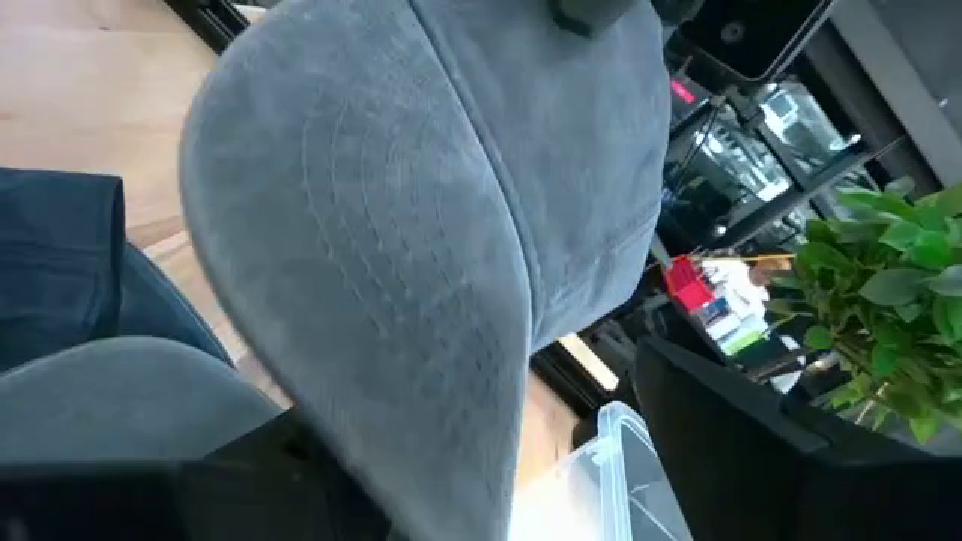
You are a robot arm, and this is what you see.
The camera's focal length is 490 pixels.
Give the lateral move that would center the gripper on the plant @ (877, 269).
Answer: It's 288 mm to the right.
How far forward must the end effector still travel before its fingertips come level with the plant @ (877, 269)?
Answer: About 259 mm.
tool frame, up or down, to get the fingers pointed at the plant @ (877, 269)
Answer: You'd move down.
